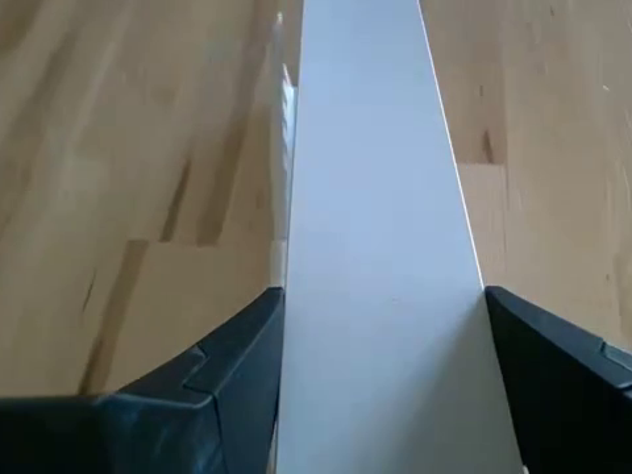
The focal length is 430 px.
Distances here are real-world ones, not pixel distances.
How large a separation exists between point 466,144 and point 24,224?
215 mm

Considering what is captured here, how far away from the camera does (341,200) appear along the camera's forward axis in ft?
0.366

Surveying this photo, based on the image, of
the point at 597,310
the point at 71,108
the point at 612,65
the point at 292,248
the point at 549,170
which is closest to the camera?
the point at 292,248

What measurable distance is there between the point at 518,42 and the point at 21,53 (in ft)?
0.927

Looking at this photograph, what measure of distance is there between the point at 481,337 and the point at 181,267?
0.142 meters

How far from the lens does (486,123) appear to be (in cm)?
20.7

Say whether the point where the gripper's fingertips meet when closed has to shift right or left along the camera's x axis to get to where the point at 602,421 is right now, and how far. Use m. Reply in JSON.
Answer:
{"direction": "right", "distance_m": 0.023}

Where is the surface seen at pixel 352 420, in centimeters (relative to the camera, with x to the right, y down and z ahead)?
(0.7, 3.6, 8.3)

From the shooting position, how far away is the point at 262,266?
19.0 cm

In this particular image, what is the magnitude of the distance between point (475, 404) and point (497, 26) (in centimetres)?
22.4

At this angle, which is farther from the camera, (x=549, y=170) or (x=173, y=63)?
(x=173, y=63)

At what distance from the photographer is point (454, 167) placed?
0.116 meters

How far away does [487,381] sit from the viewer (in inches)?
3.35

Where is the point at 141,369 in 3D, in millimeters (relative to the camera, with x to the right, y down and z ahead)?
(-70, 54, 179)

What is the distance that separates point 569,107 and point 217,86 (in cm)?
18.4

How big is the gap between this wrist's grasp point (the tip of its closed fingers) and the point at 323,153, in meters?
0.047

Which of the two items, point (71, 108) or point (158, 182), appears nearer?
point (158, 182)

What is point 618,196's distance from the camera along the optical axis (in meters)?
0.184

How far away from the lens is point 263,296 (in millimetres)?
99

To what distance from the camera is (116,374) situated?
0.179 meters

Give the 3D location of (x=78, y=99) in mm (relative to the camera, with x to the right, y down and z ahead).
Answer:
(-128, -75, 241)

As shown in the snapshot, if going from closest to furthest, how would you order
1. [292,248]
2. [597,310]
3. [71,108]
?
[292,248] < [597,310] < [71,108]

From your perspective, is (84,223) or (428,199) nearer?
(428,199)

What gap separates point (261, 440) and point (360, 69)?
0.113 meters

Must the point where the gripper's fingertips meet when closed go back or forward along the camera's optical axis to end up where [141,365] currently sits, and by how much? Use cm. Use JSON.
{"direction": "forward", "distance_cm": 7.2}

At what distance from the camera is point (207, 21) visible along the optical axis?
0.256 meters

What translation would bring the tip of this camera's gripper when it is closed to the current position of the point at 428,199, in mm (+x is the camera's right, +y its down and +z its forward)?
(10, -29, 2)
